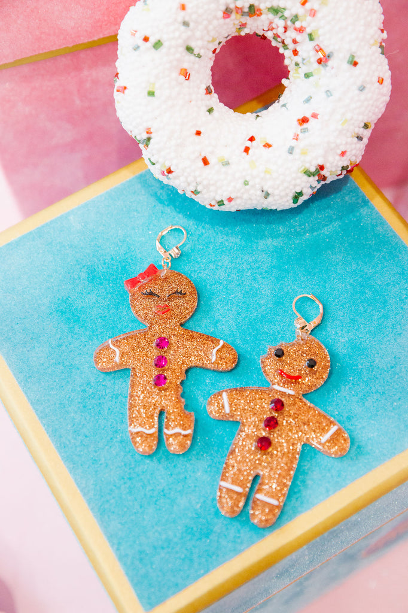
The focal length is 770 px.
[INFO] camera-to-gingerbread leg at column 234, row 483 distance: 10 inches
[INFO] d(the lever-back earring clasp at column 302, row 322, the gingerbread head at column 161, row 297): 2 inches
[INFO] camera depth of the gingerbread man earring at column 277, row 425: 10 inches
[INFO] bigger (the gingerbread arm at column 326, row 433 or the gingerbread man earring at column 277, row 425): the gingerbread man earring
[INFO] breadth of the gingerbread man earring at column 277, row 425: 2 inches
